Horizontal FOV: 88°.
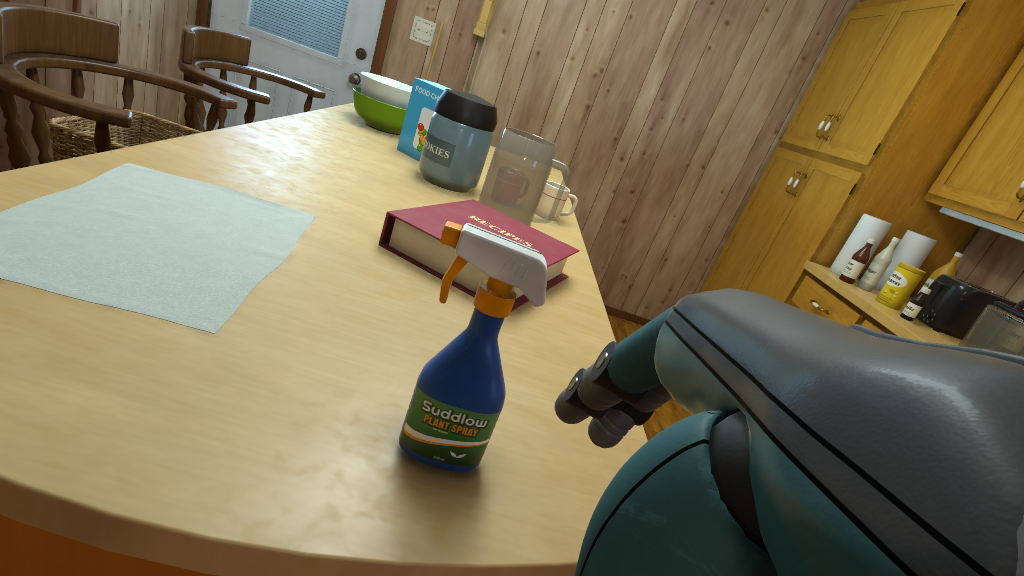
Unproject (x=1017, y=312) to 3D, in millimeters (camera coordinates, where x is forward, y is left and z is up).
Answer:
(1483, -1415, -69)

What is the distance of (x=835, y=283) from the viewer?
2.222m

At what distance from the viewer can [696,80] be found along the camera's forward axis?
300.9cm

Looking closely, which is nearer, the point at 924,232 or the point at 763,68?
the point at 924,232

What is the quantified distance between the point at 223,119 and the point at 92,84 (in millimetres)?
952

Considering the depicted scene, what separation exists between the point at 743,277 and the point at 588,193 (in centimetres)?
102.6

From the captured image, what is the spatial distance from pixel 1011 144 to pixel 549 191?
6.204 ft

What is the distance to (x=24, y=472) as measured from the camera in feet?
1.183

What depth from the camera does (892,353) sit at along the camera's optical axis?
69 millimetres

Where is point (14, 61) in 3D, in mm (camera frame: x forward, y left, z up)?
(1121, 1052, 479)

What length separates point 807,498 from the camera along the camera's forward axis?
0.062 meters

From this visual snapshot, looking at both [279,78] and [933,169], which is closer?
[279,78]

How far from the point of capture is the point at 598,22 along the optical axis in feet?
9.550

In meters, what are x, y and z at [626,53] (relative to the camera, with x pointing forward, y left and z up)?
(2.965, -0.641, 1.312)

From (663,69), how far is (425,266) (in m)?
2.615

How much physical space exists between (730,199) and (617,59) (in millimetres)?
1092

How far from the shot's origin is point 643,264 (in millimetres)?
3440

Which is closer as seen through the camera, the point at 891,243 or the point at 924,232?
the point at 891,243

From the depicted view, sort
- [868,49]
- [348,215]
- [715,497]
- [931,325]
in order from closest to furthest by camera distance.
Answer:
1. [715,497]
2. [348,215]
3. [931,325]
4. [868,49]

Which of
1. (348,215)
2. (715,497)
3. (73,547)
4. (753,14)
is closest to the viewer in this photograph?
(715,497)

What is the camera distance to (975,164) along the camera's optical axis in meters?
2.128

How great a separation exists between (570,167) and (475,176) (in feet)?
6.236

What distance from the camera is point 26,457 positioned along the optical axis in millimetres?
370
